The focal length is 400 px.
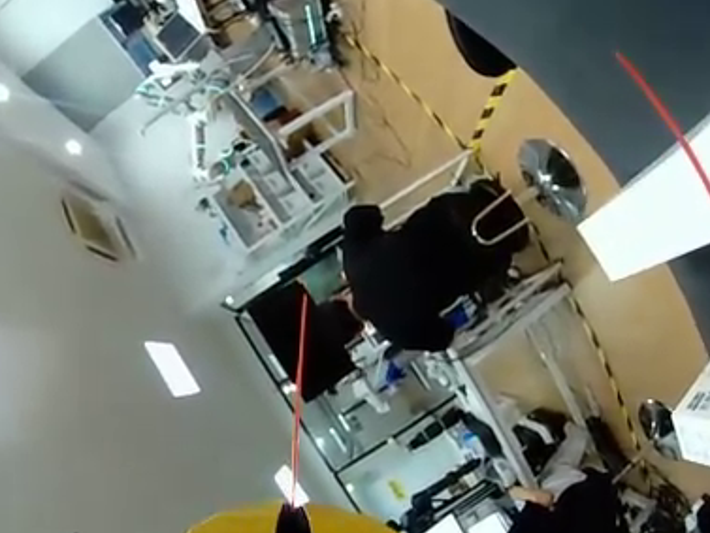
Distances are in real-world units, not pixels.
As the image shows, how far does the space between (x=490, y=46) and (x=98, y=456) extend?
2509 millimetres

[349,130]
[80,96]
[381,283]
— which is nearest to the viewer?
[381,283]

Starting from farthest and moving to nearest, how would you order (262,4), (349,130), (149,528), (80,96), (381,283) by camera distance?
(80,96)
(349,130)
(262,4)
(149,528)
(381,283)

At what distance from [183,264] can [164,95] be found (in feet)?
8.618

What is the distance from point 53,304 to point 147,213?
117.42 inches

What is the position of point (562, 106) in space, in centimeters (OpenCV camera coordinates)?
(23.7, -18.7, 38.1)

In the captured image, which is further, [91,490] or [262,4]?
[262,4]

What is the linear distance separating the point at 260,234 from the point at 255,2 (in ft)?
9.950

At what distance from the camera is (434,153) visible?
2.413 metres

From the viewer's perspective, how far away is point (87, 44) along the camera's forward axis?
12.716 ft

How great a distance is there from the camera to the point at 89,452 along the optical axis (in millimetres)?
1680

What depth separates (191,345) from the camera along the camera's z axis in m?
4.185

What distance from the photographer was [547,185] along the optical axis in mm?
1546

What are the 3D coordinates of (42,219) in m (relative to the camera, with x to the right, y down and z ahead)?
(-2.639, -0.534, 2.646)

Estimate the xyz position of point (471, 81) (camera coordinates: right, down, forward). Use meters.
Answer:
(0.544, -0.842, 1.611)

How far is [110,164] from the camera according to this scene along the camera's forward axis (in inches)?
197.25

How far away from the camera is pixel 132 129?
5.070 meters

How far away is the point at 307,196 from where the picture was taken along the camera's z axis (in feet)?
15.137

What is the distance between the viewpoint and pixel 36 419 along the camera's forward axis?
1.450 metres

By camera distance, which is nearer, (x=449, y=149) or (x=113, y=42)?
(x=449, y=149)

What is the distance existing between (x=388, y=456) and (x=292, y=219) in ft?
12.505

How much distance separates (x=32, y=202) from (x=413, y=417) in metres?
5.706

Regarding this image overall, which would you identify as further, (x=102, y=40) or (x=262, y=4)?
(x=102, y=40)
